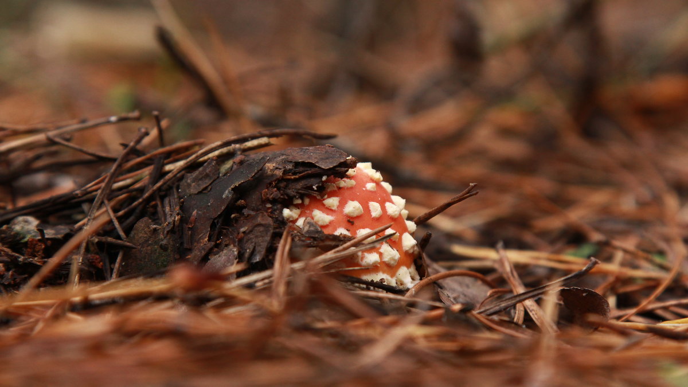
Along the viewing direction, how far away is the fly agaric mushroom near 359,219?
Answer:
Around 9.0 inches.
